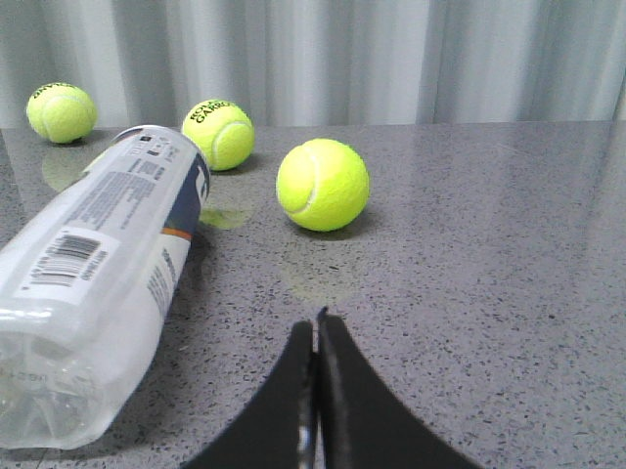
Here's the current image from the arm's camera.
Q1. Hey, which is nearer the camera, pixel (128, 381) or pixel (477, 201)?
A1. Pixel (128, 381)

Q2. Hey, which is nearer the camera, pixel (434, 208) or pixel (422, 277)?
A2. Pixel (422, 277)

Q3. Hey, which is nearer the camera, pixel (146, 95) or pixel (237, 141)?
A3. Pixel (237, 141)

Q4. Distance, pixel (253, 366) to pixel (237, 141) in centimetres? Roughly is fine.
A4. 27 centimetres

